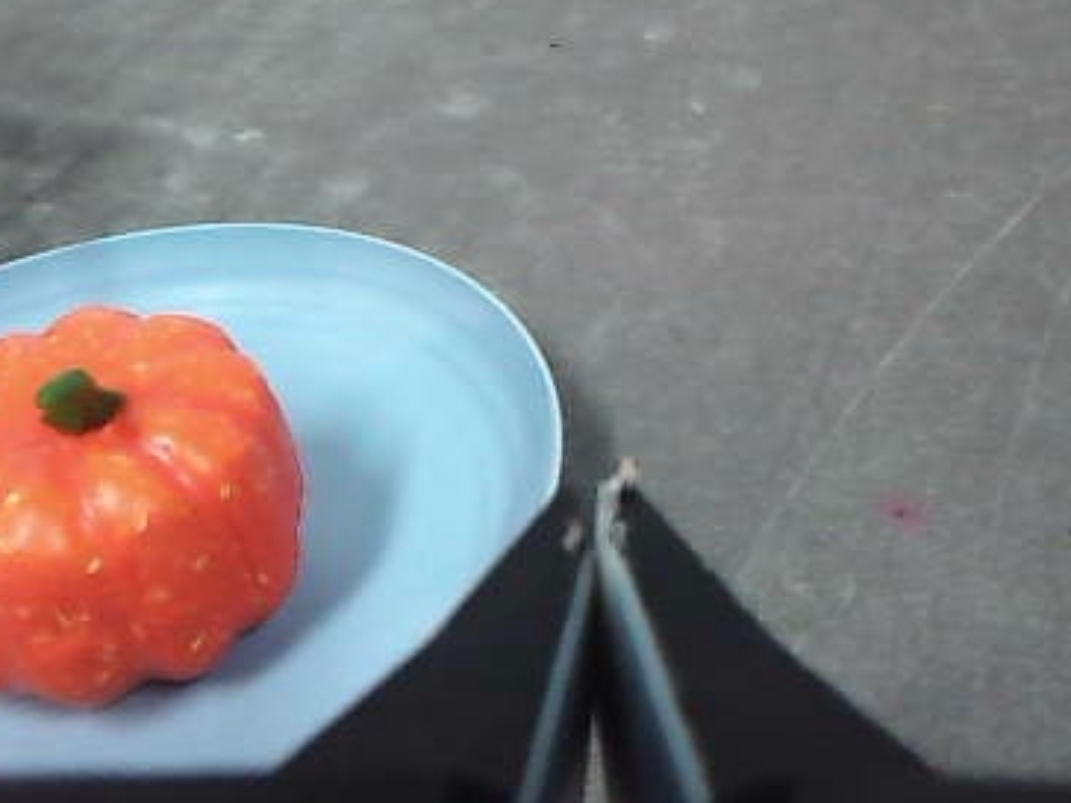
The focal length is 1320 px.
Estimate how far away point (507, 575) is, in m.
0.11
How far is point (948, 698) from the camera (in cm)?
25.2
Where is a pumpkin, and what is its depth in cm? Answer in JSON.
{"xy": [86, 501], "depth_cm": 23.6}
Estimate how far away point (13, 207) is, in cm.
43.5
